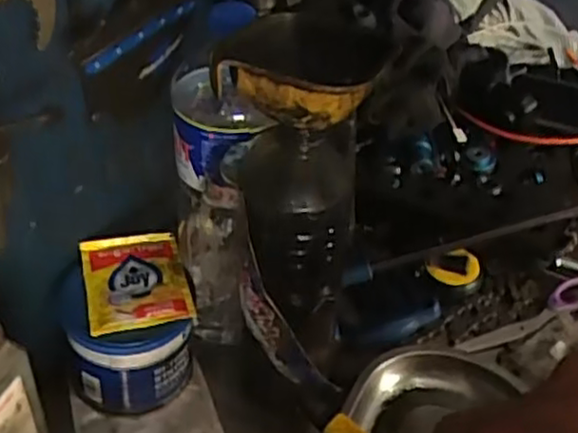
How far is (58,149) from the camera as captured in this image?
1.643 ft

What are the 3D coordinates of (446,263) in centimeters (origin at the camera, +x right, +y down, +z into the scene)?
(15.2, 4.5, 67.9)

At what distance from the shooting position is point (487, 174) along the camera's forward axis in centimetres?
73.2

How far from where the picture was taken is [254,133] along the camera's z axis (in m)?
0.472

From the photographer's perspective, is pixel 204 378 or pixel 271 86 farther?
pixel 204 378

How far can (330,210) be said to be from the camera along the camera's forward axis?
1.464 feet

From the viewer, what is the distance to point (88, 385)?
551 millimetres

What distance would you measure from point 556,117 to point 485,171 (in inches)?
4.45

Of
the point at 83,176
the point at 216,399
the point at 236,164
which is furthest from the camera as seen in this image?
the point at 216,399

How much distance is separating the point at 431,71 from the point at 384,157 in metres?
0.105

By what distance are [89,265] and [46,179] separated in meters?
0.090

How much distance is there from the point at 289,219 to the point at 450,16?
52.5cm

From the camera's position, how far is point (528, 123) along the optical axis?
75.9 cm

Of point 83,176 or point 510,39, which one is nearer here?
point 83,176

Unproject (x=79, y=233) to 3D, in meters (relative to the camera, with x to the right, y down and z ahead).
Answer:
(-0.171, 0.013, 0.562)

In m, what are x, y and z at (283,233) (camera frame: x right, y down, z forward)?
(-0.004, 0.011, 0.454)

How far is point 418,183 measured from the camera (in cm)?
73.9

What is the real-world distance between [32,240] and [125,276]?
0.079m

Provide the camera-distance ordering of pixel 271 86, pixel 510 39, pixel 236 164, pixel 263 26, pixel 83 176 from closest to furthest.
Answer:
pixel 271 86
pixel 263 26
pixel 236 164
pixel 83 176
pixel 510 39

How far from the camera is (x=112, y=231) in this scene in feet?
1.941

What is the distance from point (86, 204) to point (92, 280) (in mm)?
61

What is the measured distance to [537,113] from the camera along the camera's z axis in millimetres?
758
